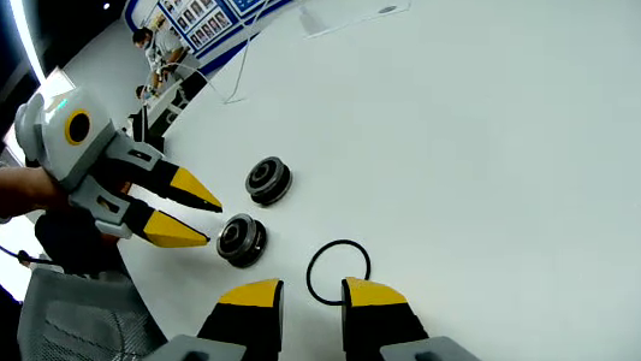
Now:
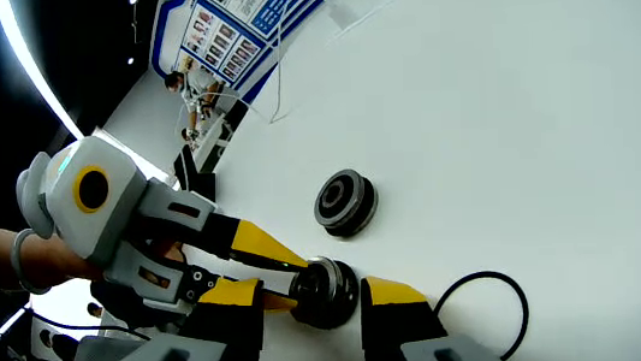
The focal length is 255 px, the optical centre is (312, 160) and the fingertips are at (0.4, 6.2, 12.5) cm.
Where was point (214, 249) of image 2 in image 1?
[156, 190]
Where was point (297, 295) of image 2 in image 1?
[223, 238]
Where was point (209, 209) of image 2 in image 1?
[158, 157]
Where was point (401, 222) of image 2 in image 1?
[307, 201]
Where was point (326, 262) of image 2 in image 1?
[248, 220]
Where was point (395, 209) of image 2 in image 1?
[304, 192]
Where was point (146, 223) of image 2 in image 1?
[109, 162]
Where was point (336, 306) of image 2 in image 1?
[247, 252]
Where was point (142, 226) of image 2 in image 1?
[105, 165]
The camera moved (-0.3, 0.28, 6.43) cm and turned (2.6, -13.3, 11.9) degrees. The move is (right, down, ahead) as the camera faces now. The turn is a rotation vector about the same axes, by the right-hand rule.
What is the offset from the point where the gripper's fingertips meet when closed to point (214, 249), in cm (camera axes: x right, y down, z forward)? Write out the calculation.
In image 1: (156, 190)
Lens distortion: too large to triangulate
Estimated depth ≈ 14.2 cm
Right of the camera ≈ -6.0 cm
Down from the camera ≈ 5.5 cm
Offset = (right, down, depth) - fingertips = (-6.0, 5.5, 14.2) - (0.4, 6.2, 12.5) = (-6.4, -0.7, 1.7) cm
Is that point where the fingertips would close? no
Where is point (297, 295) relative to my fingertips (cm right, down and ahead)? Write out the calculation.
In image 1: (223, 238)
Lens distortion: too large to triangulate
Estimated depth ≈ 13.3 cm
Right of the camera ≈ -0.9 cm
Down from the camera ≈ 7.8 cm
Offset = (right, down, depth) - fingertips = (-0.9, 7.8, 13.3) - (0.4, 6.2, 12.5) = (-1.3, 1.6, 0.8) cm
Is that point where the fingertips would close? maybe
